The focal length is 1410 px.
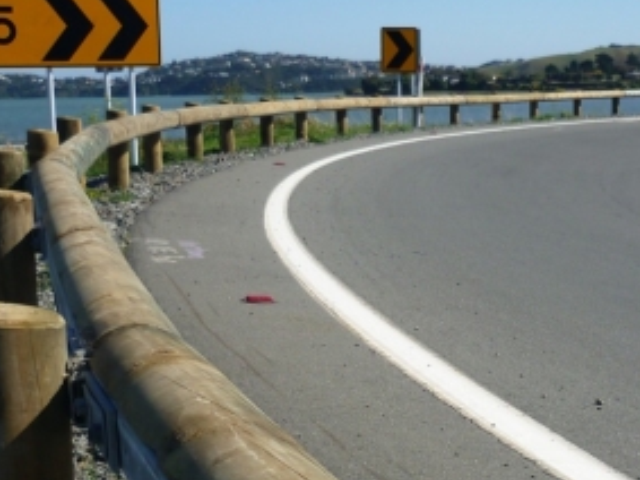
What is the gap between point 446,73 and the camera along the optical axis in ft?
146

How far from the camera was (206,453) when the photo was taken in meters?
2.54

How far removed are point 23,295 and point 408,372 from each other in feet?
7.29

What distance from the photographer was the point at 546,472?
515 cm

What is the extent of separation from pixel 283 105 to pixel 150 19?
17.7 ft

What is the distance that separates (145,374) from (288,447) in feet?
1.79

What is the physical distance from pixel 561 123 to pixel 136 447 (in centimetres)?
2795

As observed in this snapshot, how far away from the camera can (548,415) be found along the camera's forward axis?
19.4 ft

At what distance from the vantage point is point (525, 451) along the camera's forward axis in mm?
5396

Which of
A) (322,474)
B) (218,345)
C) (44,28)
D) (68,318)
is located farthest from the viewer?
(44,28)

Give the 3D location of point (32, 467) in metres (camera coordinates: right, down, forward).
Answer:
(-0.62, 0.50, 3.14)

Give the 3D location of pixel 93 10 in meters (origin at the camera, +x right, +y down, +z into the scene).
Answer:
(-2.41, -2.46, 15.44)

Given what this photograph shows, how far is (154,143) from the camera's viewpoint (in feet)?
52.2

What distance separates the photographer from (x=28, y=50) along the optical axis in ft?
48.5

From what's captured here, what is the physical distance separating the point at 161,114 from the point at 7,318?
12.6 meters

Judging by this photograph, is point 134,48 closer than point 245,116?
Yes

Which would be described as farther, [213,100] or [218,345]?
[213,100]

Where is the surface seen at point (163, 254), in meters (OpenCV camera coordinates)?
(-1.08, 0.10, 9.97)

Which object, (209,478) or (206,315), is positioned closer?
(209,478)

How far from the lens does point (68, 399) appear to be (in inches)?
129

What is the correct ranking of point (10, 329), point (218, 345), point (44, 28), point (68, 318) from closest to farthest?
point (10, 329) < point (68, 318) < point (218, 345) < point (44, 28)

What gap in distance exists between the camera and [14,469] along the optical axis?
10.2 ft

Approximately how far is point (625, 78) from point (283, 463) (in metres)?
45.5
